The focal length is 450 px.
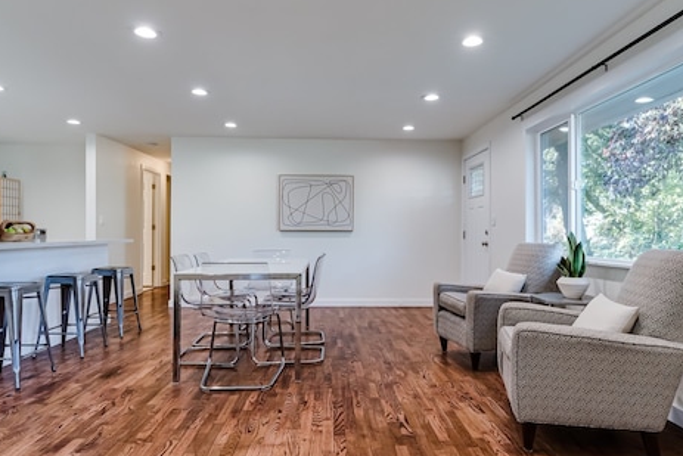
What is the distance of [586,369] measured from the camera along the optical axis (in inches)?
72.6

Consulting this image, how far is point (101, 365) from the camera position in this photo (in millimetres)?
3388

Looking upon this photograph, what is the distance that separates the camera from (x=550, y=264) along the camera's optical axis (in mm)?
3355

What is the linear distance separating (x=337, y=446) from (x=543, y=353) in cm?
102

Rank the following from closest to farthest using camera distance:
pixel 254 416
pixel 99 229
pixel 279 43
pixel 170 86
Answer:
pixel 254 416
pixel 279 43
pixel 170 86
pixel 99 229

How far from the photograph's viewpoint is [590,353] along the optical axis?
6.01ft

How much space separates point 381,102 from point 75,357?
350 cm

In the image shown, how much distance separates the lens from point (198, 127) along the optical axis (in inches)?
221

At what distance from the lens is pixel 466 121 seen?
521 centimetres

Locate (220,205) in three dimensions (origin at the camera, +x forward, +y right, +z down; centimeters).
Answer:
(613, -163, -29)

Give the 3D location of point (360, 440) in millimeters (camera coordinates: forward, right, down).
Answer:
(2102, 94, 1013)

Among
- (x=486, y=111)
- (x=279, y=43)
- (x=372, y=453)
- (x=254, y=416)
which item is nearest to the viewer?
(x=372, y=453)

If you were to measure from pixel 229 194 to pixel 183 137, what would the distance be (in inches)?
37.8

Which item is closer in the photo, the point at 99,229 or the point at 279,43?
the point at 279,43

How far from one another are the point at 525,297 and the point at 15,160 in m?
7.28

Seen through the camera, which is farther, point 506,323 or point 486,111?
point 486,111

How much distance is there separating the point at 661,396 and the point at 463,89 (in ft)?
9.78

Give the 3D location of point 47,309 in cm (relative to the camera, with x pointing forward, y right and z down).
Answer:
(402, -258, 72)

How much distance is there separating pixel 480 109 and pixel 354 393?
3316mm

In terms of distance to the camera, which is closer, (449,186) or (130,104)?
(130,104)

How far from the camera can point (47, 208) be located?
6773 millimetres

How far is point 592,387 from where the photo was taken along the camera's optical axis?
6.06 feet

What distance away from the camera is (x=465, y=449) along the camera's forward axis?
2004 millimetres
